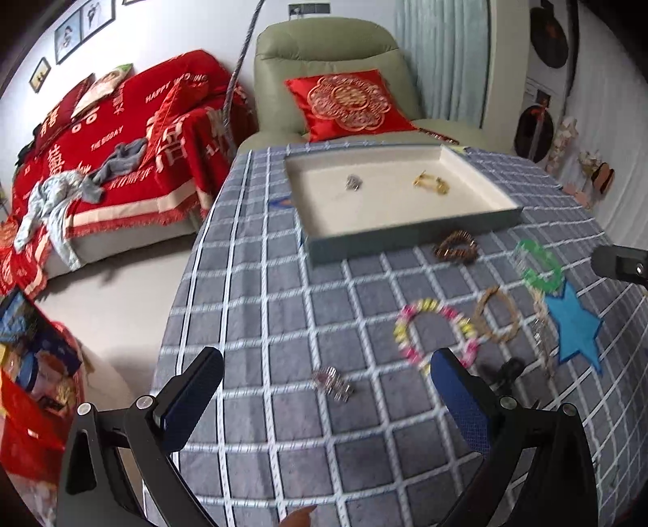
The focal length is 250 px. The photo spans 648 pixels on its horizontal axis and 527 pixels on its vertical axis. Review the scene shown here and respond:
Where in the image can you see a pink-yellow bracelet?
(435,333)

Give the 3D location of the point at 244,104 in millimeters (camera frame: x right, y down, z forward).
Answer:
(-458, -954, 1086)

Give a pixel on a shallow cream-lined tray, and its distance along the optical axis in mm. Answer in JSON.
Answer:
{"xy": [409, 235], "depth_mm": 234}

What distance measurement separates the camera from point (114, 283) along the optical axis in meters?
0.986

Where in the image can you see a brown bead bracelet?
(457, 246)

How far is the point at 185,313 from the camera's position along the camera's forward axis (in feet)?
0.692

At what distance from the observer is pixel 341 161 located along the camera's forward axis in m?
0.370

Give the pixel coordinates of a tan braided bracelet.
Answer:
[497, 315]

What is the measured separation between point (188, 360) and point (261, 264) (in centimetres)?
11.8

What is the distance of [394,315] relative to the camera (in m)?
0.200

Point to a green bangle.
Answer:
(541, 263)

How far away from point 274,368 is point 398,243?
0.536 ft

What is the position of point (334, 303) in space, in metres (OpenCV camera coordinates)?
(0.007, 0.023, 0.211)

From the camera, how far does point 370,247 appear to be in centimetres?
23.7

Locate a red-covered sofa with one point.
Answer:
(101,128)

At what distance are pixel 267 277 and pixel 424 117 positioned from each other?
1327 millimetres

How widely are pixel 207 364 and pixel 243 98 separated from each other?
150.0 cm

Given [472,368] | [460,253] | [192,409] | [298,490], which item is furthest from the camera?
[460,253]

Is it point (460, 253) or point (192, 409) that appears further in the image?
point (460, 253)

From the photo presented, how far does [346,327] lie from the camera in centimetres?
19.6

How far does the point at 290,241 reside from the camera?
267 millimetres

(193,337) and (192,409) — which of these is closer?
(192,409)

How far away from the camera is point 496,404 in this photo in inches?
2.43
